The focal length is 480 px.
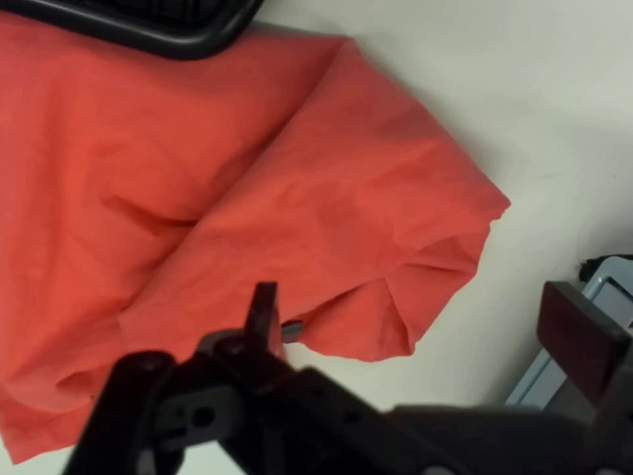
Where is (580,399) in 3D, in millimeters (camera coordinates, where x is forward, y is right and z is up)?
(291, 158, -97)

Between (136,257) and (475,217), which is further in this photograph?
(136,257)

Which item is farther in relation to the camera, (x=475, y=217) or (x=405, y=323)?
(x=405, y=323)

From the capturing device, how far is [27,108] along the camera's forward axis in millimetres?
242

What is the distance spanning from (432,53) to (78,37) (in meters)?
0.180

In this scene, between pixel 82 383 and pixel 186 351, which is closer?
pixel 186 351

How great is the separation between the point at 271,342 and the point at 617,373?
0.258ft

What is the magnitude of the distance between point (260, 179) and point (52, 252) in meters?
0.142

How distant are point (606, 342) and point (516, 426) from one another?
51mm

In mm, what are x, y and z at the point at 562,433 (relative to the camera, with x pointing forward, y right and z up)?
(89, 45, -36)

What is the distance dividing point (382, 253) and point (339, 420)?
0.170 m

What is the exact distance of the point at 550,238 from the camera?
316 mm

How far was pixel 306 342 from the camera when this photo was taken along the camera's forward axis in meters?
0.296

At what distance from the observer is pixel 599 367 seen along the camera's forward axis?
12.7 cm

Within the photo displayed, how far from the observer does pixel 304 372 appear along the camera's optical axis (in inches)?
3.89

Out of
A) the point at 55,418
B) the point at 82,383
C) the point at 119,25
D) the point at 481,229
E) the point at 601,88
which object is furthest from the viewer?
the point at 55,418

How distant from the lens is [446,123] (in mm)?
278

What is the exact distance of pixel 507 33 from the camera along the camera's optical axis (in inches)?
10.25

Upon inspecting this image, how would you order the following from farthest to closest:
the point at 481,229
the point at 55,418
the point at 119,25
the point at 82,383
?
the point at 55,418 → the point at 82,383 → the point at 481,229 → the point at 119,25

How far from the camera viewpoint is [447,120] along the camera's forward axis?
0.278 metres

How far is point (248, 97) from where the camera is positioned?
0.801ft

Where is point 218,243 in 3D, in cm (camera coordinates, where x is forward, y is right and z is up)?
(24.1, -4.9, -0.3)
